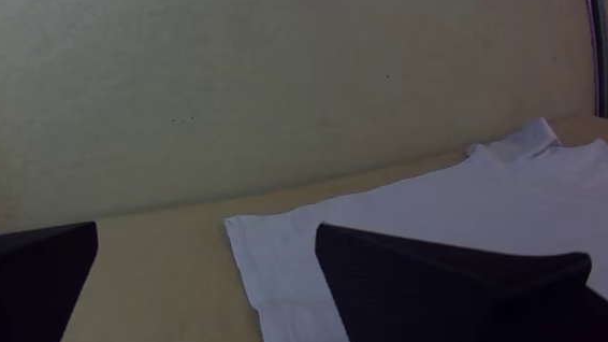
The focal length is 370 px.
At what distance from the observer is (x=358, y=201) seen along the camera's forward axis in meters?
0.48

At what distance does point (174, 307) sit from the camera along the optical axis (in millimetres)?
304

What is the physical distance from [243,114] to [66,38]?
30.4cm

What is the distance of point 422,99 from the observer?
2.092 feet

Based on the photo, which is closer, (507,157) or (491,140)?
(507,157)

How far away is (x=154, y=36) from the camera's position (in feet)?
1.61

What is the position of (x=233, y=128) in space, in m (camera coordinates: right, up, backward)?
(-0.107, 0.065, -0.561)

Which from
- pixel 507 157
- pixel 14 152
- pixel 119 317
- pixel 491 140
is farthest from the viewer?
pixel 491 140

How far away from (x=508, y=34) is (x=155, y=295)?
30.85 inches

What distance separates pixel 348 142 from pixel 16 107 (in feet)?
1.80

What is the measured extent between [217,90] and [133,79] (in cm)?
12.9

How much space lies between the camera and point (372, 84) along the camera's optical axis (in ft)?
1.98

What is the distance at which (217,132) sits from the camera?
556 millimetres

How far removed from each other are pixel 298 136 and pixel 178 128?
0.19 m

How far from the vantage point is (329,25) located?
561mm

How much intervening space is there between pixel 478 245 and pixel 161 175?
0.46 meters

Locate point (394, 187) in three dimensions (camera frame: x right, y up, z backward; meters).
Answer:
(0.130, -0.025, -0.519)

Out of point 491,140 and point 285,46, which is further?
point 491,140

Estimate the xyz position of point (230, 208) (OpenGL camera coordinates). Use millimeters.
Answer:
(-102, -53, -517)

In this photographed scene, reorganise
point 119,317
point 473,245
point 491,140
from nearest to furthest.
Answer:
point 119,317
point 473,245
point 491,140

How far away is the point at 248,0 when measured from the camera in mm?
518

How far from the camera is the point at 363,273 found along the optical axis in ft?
0.29
